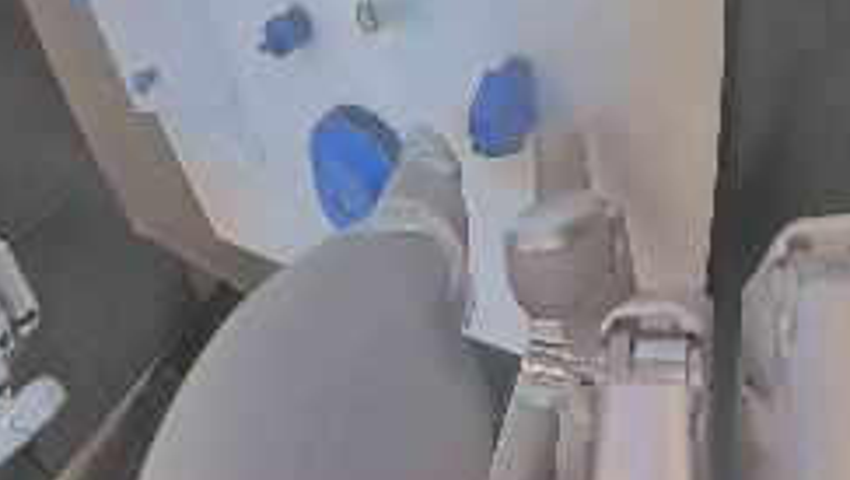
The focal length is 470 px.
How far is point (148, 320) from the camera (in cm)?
111.0
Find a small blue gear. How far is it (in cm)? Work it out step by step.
Location: (355, 155)
Endpoints: (322, 207), (372, 115)
Apparent size = √((372 - 322)² + (207 - 115)²) = 105 px
Actual size ≈ 4.4 cm
Distance = focal length · actual size / apparent size = 470 · 4.4 / 105 = 19.7 cm
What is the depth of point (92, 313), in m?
0.962
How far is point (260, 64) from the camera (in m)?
0.212
